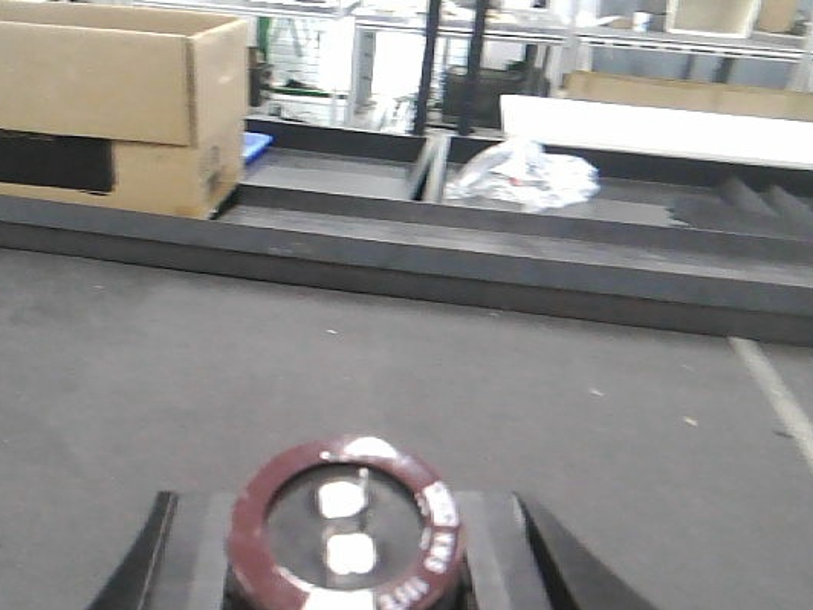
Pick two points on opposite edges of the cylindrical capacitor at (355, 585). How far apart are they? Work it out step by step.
Physical span ≈ 2.7 cm
Edge pixels: (233, 585), (460, 585)
Span in pixels = 460 - 233 = 227 px
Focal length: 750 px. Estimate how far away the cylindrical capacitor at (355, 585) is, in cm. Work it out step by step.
Depth = focal length × physical span / span in pixels = 750 × 2.7 / 227 = 8.9 cm
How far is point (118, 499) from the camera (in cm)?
63.6
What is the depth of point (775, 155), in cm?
189.7
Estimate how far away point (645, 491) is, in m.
0.675
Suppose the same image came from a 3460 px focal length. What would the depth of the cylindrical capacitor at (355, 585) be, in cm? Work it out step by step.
Depth = focal length × physical span / span in pixels = 3460 × 2.7 / 227 = 41.2 cm
